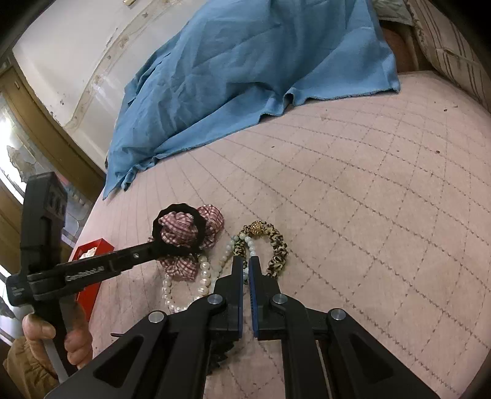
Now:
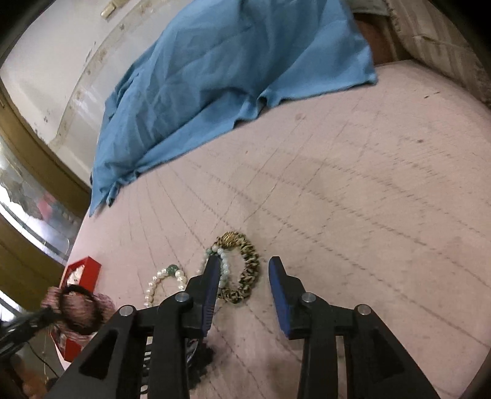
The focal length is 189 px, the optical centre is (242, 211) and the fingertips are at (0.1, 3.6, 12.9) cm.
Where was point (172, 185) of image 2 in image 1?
[194, 173]
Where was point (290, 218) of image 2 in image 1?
[317, 212]
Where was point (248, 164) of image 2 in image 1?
[274, 158]
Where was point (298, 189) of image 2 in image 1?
[324, 186]
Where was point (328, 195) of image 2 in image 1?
[353, 193]
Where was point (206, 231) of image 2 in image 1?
[231, 219]
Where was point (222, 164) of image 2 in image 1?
[247, 156]
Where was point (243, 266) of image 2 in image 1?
[270, 254]
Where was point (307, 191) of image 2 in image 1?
[333, 189]
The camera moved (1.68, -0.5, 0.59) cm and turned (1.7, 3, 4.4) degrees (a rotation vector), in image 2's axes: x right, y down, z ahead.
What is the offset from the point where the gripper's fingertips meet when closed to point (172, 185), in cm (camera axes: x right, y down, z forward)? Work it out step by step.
Match in image 1: (194, 173)
Lens distortion: small
With the camera's turn undone = (194, 173) rotated by (-1.7, -3, -4.4) degrees = (181, 182)
Parallax in x = 181 - 172 = 9 px, too small to triangulate
Depth by eye ≈ 31.4 cm
Right of the camera ≈ -12.3 cm
Down from the camera ≈ -4.5 cm
From the fingertips = (right, down, depth) - fingertips = (-12.3, -4.5, 31.4) - (0.1, 3.6, 12.9) = (-12.4, -8.1, 18.5) cm
If I closed now, would that point be between the fingertips? no
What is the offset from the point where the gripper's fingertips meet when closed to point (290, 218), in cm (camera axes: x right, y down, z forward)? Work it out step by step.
Match in image 1: (317, 212)
Lens distortion: too large to triangulate
Depth by eye ≈ 15.3 cm
Right of the camera = (x - centre x) * depth / focal length = (290 - 242) * 15.3 / 189 = 3.9 cm
Down from the camera = (y - centre y) * depth / focal length = (218 - 211) * 15.3 / 189 = 0.6 cm
From the fingertips = (right, down, depth) - fingertips = (3.9, 0.6, 15.3) - (0.1, 3.6, 12.9) = (3.8, -3.0, 2.4) cm
If I closed now, would that point be between the fingertips? no
